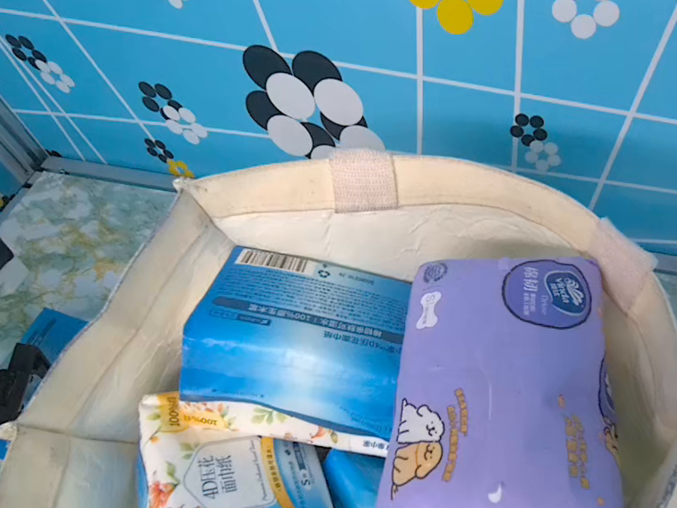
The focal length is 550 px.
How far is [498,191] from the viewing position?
0.999ft

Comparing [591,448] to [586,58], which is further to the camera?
[586,58]

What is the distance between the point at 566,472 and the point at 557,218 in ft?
0.44

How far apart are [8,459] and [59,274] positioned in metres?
0.45

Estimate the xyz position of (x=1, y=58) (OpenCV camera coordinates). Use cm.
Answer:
(-38.7, -21.4, 76.2)

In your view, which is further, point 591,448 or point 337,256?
point 337,256

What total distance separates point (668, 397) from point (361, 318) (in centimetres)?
16.5

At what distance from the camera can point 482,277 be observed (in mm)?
277

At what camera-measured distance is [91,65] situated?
710mm

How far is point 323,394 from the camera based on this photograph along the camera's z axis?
30.4 centimetres

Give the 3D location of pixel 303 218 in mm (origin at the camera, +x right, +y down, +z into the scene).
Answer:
(-16, -20, 344)

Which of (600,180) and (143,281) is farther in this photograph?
(600,180)

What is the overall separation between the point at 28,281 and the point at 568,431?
673 mm

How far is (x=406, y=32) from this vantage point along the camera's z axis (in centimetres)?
51.4

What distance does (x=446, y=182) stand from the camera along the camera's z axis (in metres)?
0.32

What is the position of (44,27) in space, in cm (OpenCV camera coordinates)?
(-30.9, -22.8, 69.4)

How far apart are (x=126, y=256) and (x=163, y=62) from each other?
0.695 ft

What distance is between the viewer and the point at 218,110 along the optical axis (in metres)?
0.68

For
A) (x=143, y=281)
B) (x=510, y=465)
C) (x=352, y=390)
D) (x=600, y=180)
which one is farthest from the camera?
(x=600, y=180)

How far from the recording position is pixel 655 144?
49.0 cm

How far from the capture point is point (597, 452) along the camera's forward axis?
208 mm

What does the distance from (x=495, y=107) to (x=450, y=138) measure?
6.1cm

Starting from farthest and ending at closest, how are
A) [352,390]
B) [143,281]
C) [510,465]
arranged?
[143,281]
[352,390]
[510,465]
